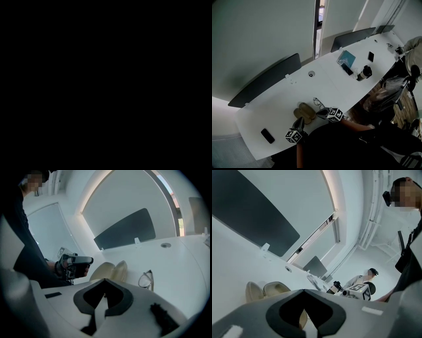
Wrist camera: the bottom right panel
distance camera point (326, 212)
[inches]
approximately 32.7 inches
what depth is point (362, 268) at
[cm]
approximately 234.1 centimetres
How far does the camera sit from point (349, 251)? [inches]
approximately 99.9 inches
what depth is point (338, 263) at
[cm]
approximately 225.4 centimetres
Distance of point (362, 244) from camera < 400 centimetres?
yes
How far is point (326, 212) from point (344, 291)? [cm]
approximately 92.6 centimetres
